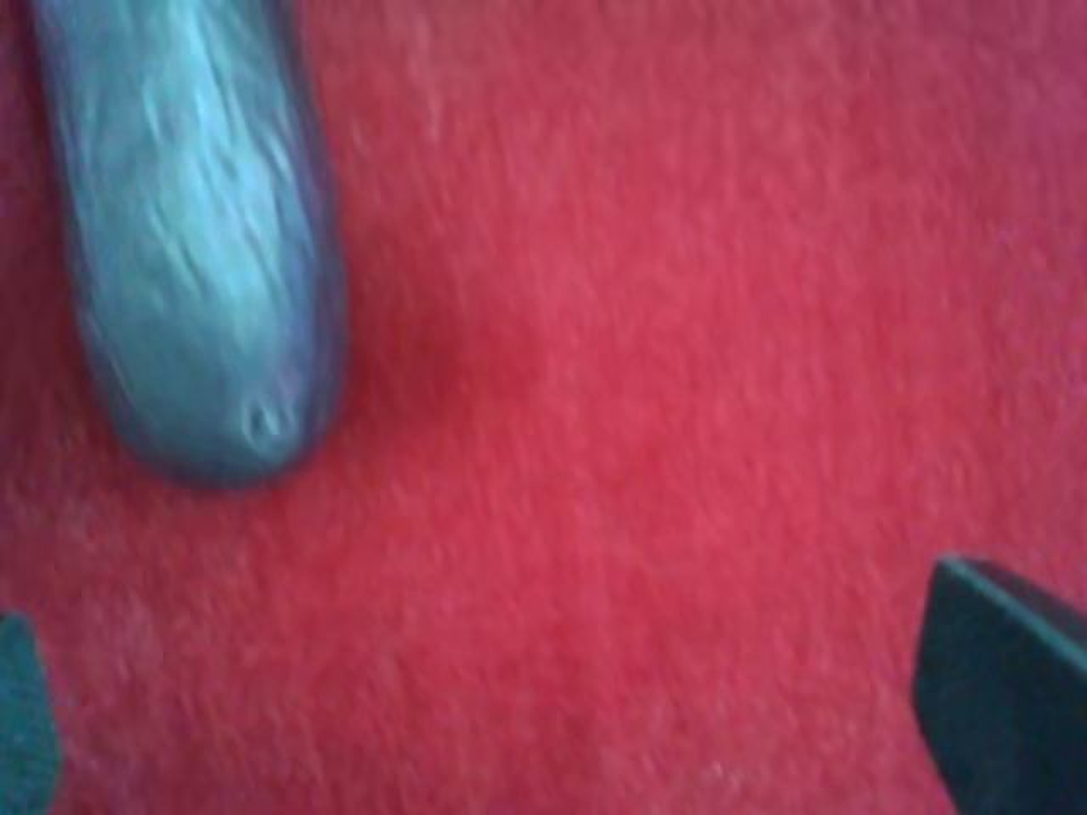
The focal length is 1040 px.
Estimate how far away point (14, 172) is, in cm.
19.1
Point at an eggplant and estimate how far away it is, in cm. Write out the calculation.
Position in the image: (209, 272)
Opposite edges: (68, 253), (337, 214)
Span in the image = √((337 − 68)² + (253 − 214)²) = 272 px
Real span ≈ 4.2 cm
Distance from the camera = focal length × real span ÷ span in the image = 1040 × 4.2 ÷ 272 = 16.1 cm
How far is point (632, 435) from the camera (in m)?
0.218
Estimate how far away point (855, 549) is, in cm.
23.0
